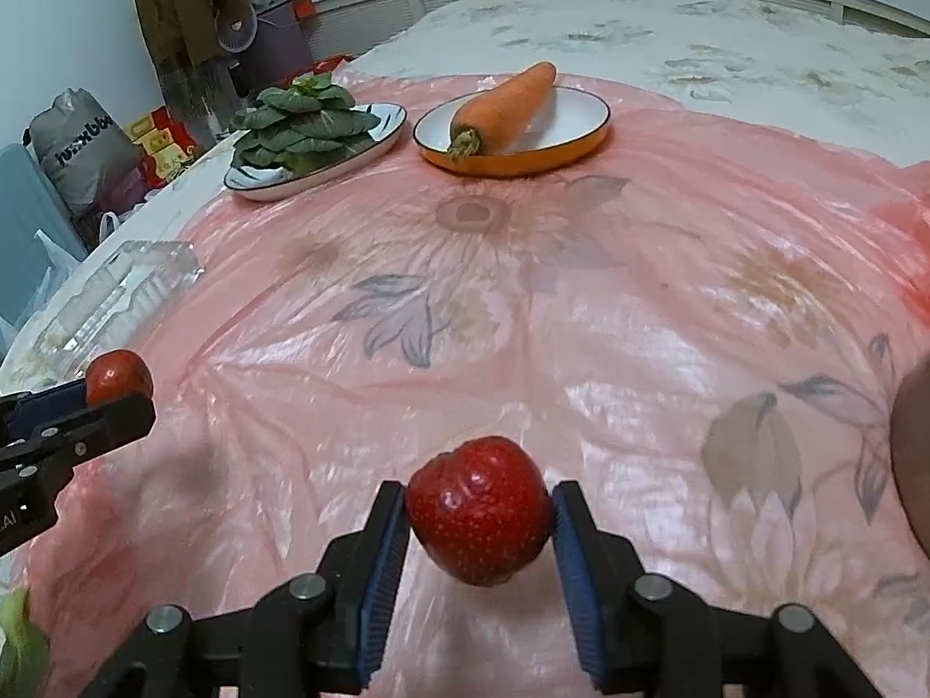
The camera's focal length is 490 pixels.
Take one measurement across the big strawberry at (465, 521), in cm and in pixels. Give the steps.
Actual size: about 3.0 cm
Endpoints: (421, 543), (542, 483)
Size in pixels = sqrt((542 - 421)^2 + (543 - 483)^2) = 135 px
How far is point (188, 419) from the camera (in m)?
0.231
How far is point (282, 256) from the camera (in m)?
0.307
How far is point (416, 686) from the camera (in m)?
0.135
